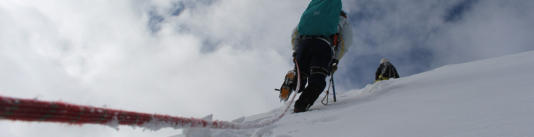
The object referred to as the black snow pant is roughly 0.88 meters long.
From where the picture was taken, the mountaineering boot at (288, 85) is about 3.64 meters away.
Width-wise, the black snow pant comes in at 0.41 meters.
